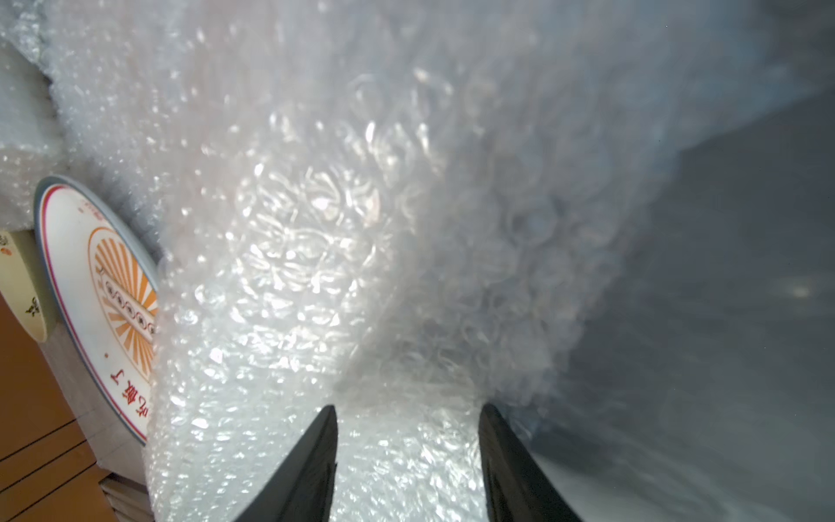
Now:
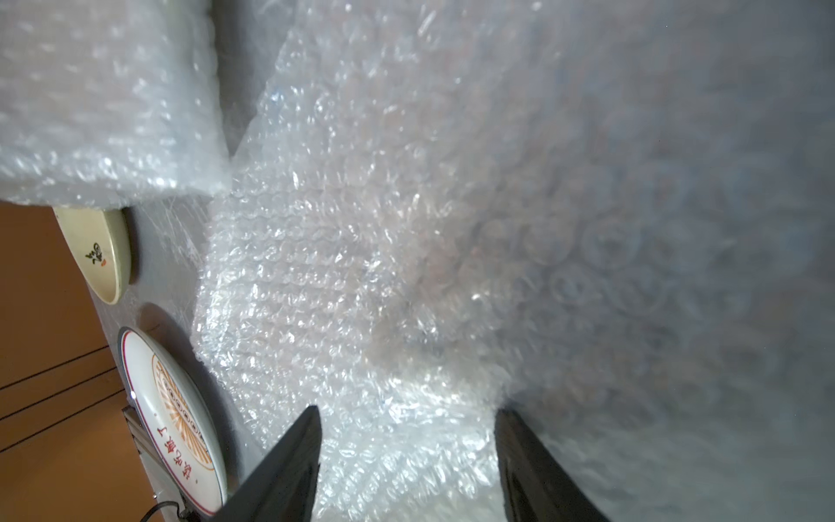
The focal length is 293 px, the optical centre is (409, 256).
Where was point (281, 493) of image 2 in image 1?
on the gripper
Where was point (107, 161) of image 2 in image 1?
out of view
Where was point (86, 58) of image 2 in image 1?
out of view
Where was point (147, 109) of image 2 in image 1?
out of view
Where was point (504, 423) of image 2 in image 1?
on the gripper
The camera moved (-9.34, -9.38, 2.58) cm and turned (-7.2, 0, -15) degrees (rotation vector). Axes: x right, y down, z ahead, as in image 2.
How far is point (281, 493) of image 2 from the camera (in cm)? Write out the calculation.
Same point in image 1: it moves with the camera, so can't triangulate
Depth ≈ 6.7 cm
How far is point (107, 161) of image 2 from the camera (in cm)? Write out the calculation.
Same point in image 1: out of view, so can't triangulate
Depth ≈ 10.8 cm
